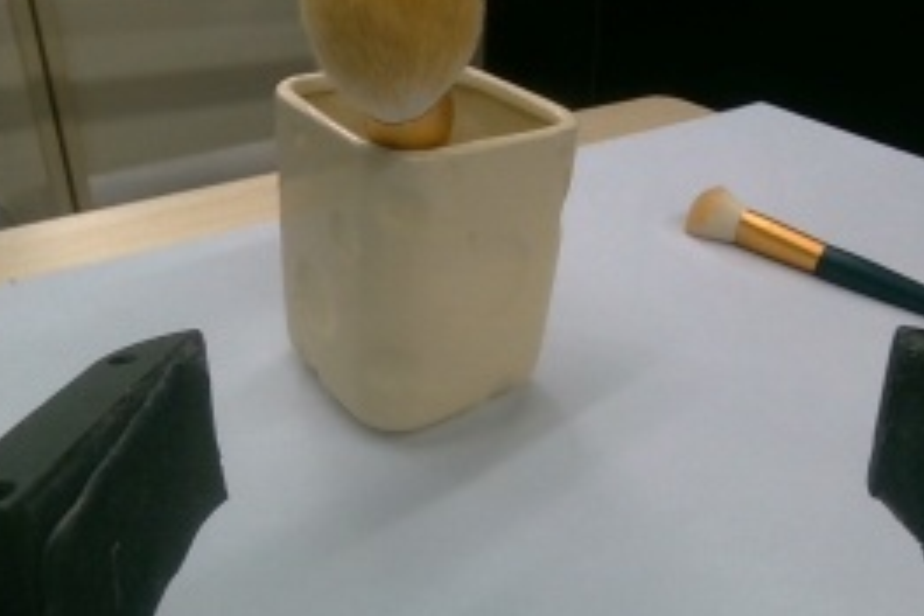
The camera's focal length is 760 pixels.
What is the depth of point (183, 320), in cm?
32.3
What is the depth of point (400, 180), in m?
0.213
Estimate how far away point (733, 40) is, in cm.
124.1
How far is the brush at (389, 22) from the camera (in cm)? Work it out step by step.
Physical size ≈ 4.1 cm
Endpoints: (302, 22), (481, 22)
Size in pixels = 481 - 302 = 179 px
Depth = focal length · physical size / size in pixels = 760 · 4.1 / 179 = 17.4 cm
